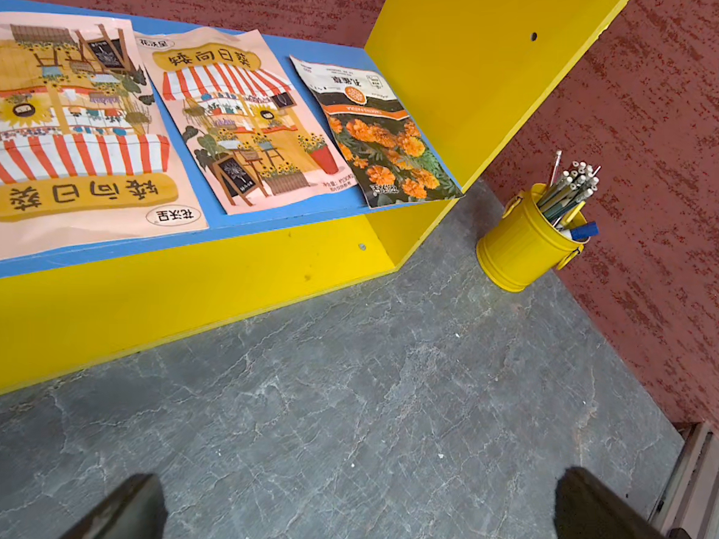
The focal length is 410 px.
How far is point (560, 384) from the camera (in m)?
0.527
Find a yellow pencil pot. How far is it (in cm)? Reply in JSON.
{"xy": [522, 246], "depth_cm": 53.5}
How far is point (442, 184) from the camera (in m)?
0.378
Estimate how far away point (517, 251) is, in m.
0.542
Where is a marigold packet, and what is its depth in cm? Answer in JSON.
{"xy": [400, 173], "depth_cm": 35.6}
